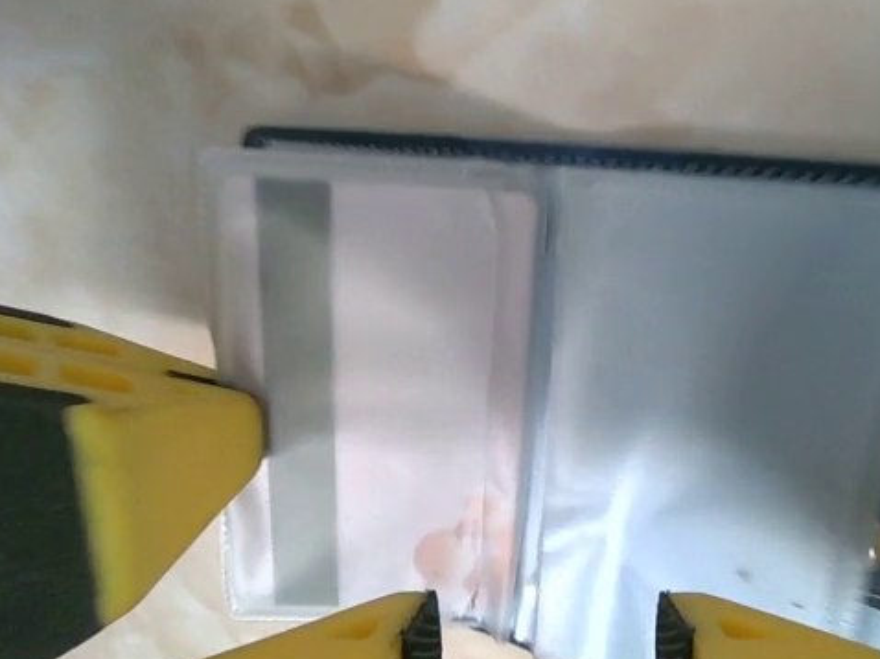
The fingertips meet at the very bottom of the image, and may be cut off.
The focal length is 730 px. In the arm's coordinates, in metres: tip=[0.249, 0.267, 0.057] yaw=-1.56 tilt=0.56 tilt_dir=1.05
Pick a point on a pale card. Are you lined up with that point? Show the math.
Pale card: at (389, 383)
Spot straight below the gripper: (651, 522)
Gap right in the picture ≈ -0.050 m
Gap up in the picture ≈ 0.022 m
Picture right, in the arm's axes = (cos(yaw), sin(yaw)) = (cos(-1.56), sin(-1.56)) = (0.011, -1.000)
Picture up, in the arm's axes = (-sin(yaw), cos(yaw)) = (1.000, 0.011)
Move = gap right × picture right + gap up × picture up = -0.050 × (0.011, -1.000) + 0.022 × (1.000, 0.011) = (0.021, 0.050) m
Target = tip + move = (0.249, 0.267) + (0.021, 0.050) = (0.270, 0.317) m
Distance to move = √(0.021² + 0.050²) = 0.054 m
Lined up (within 0.02 m)? 0.054 ≥ 0.02, so no
